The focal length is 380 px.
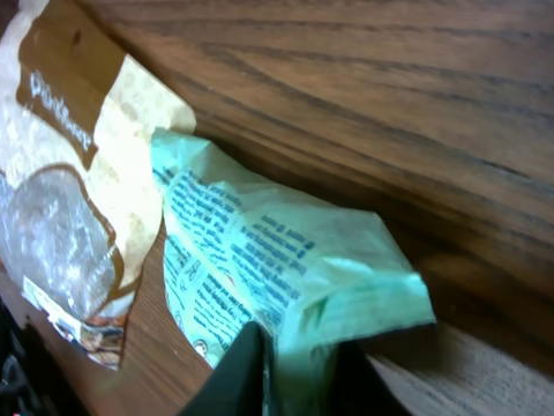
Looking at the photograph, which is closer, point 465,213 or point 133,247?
point 465,213

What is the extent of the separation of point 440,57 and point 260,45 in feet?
0.190

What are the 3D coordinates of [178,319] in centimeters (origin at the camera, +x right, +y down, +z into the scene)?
(-3.4, 3.9, 13.3)

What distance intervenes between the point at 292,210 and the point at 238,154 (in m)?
0.048

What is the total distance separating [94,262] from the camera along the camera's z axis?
0.693 feet

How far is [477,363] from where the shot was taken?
91 millimetres

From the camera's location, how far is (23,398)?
424mm

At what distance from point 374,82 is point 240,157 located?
0.191 feet

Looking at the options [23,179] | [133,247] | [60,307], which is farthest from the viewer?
[60,307]

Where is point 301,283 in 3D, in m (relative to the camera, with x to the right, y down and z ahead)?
(0.005, 0.016, 0.080)

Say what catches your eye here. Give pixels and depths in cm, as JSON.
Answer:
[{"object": "snack bag", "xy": [54, 184], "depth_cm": 21.1}, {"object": "crumpled green packet", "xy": [274, 254], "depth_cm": 8.8}]

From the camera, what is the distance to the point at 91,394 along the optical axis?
35.5 cm

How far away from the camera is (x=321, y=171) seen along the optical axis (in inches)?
4.40

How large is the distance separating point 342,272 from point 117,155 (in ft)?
0.432

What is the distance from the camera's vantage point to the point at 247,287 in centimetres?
9.2

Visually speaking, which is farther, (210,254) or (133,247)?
(133,247)

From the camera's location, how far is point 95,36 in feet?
0.565

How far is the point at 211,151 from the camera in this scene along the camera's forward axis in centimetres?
13.3
